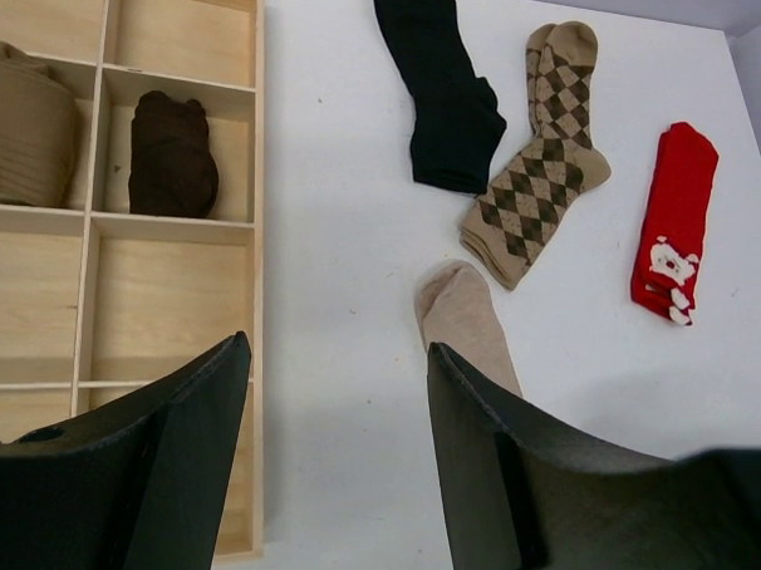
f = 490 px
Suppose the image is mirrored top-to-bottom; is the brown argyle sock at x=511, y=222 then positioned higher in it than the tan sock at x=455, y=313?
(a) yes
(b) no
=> b
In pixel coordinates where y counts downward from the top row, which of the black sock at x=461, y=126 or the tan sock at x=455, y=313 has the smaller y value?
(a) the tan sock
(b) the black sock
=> b
